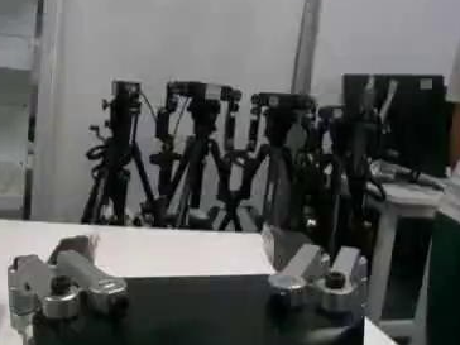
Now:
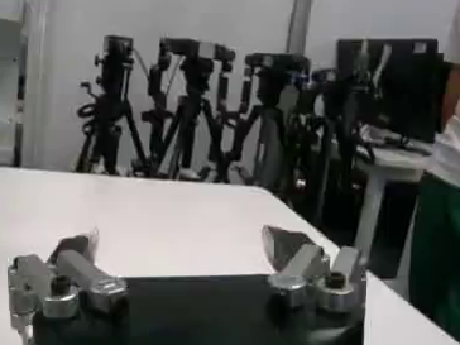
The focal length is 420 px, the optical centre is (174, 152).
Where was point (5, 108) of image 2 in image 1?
[16, 151]
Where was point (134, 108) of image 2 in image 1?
[142, 150]
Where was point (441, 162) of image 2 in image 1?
[453, 202]
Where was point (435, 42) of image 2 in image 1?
[441, 77]
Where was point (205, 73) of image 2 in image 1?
[212, 114]
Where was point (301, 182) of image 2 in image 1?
[311, 222]
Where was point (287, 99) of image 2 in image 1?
[294, 137]
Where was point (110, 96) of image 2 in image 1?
[118, 140]
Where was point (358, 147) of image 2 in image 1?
[368, 184]
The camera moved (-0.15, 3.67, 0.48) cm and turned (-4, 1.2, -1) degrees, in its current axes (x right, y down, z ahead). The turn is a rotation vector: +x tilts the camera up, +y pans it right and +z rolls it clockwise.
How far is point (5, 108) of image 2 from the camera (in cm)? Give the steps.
Same point in image 1: (16, 151)
Lens distortion: small
With the camera's turn undone = (16, 151) rotated by (4, -1.2, 1) degrees = (6, 119)
Parallax in y = 119 − 108 = 11 px
Pixels from centre = 119 − 152 = -33 px
Depth = (focal length × move down − pixels from centre × move ahead) / parallax = (420 × 3.67 − (-33) × 0.48) / 11 = (1541.4 − (-15.84)) / 11 = 1557.24 / 11 = 141.6 cm
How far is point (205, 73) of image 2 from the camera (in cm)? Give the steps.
Same point in image 1: (212, 114)
Lens distortion: small
With the camera's turn undone = (212, 114) rotated by (4, -1.2, 1) degrees = (204, 85)
Parallax in y = 85 − 73 = 12 px
Pixels from centre = 85 − 152 = -67 px
Depth = (focal length × move down − pixels from centre × move ahead) / parallax = (420 × 3.67 − (-67) × 0.48) / 12 = (1541.4 − (-32.16)) / 12 = 1573.56 / 12 = 131.1 cm
